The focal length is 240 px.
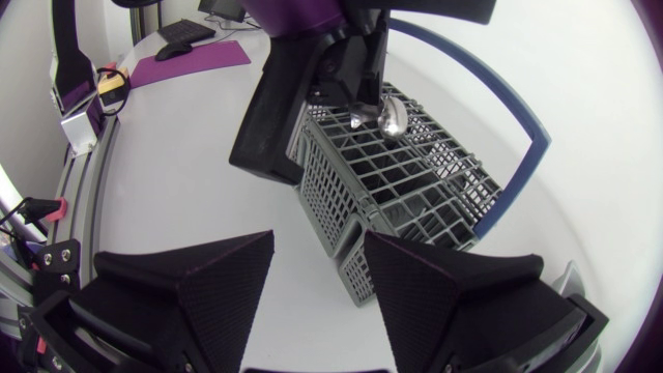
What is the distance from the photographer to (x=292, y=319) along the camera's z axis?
191 mm

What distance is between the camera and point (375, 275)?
0.333 feet

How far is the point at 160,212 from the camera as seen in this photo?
236 millimetres

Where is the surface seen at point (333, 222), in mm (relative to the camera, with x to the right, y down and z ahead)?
(10, 43, 210)

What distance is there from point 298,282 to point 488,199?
0.20 metres

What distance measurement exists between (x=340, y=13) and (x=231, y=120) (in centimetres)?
33.9

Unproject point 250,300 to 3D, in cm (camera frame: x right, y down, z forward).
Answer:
(-3.2, 5.6, 9.0)

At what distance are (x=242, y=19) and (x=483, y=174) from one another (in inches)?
33.31

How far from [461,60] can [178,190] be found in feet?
1.07

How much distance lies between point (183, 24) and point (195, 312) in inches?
46.64

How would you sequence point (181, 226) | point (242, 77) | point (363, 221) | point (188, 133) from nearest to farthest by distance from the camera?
point (363, 221) → point (181, 226) → point (188, 133) → point (242, 77)

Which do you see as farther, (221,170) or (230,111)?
(230,111)

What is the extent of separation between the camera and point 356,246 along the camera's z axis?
182 millimetres

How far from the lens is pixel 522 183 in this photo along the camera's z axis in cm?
10.4

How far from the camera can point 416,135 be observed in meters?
0.21

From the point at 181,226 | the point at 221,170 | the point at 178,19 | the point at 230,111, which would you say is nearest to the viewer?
the point at 181,226

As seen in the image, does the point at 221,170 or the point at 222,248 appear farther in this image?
the point at 221,170

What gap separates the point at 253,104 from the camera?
0.08m

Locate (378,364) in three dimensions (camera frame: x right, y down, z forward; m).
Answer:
(0.054, 0.182, 0.167)

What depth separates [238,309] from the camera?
7.8cm

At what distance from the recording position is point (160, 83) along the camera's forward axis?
1.434 ft

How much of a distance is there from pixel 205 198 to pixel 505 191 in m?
0.30

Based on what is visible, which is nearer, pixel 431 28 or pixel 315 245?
pixel 315 245
